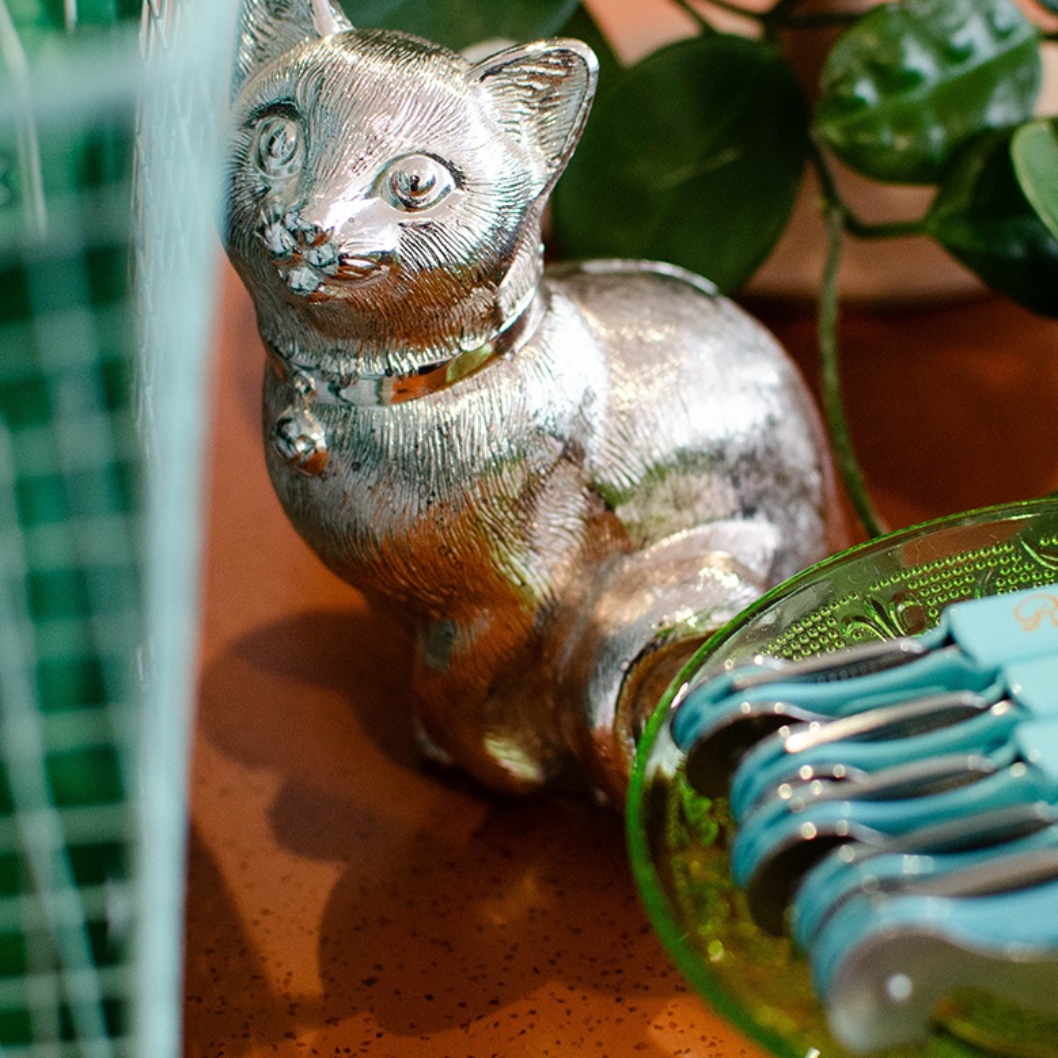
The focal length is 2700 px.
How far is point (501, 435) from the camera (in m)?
0.429
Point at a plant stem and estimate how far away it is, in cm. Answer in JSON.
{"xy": [831, 371], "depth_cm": 52.6}
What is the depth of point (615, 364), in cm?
45.4
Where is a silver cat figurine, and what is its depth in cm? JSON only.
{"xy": [501, 389], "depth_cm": 43.0}
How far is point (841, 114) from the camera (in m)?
0.501
